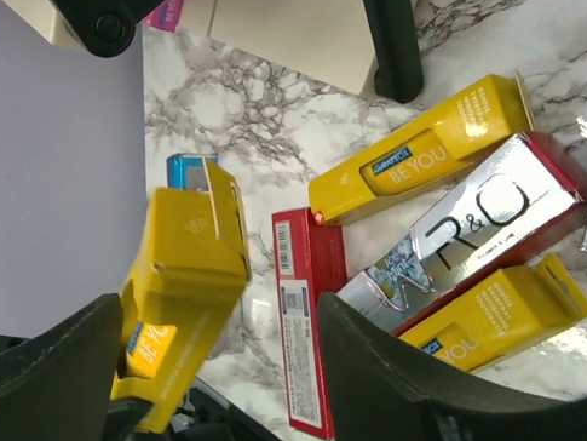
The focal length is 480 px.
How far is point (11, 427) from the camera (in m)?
0.076
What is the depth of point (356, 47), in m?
0.331
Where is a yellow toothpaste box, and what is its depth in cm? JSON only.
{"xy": [189, 276], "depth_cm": 15.2}
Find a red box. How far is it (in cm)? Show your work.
Position in the image: (310, 267)
Edges: (305, 208), (326, 438)
Span in pixels = sqrt((326 - 305)^2 + (438 - 208)^2) = 231 px
Real span ≈ 18.3 cm
Depth = focal length * real span / span in pixels = 480 * 18.3 / 231 = 38.0 cm
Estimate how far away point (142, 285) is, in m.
0.159
